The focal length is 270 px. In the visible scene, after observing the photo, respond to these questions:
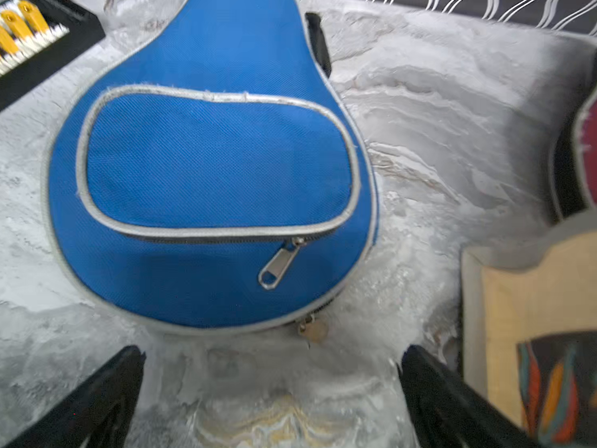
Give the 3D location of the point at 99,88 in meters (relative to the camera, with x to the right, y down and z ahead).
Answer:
(-0.120, -0.077, 0.150)

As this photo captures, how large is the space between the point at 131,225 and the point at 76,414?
0.07m

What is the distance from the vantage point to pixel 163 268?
0.13 meters

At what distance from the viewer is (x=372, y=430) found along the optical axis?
15.5 centimetres

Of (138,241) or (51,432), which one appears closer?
(51,432)

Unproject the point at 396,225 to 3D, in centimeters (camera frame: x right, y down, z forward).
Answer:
(7.1, 0.0, 20.7)

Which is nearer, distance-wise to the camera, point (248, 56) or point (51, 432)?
point (51, 432)

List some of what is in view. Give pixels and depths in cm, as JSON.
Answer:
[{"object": "blue cover", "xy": [212, 171], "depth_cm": 13.7}]

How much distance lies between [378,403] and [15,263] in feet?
0.73

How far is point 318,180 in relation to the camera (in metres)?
0.15

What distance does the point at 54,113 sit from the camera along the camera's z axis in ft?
0.60

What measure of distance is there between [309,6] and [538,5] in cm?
31.8

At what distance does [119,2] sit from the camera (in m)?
0.24

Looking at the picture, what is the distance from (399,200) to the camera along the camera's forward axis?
21.6 centimetres

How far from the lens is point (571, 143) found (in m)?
0.22

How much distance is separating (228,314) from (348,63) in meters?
0.25

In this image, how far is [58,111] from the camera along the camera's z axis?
185 millimetres
